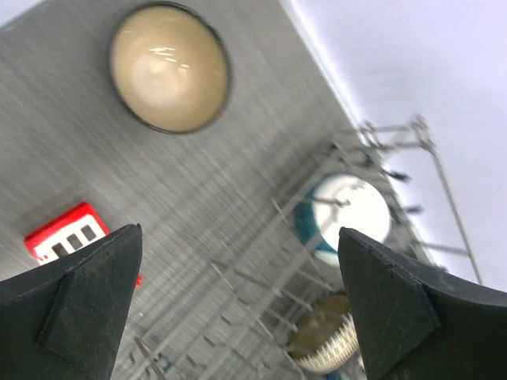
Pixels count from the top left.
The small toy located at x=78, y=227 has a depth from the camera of 0.318 m.
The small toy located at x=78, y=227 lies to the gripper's left.
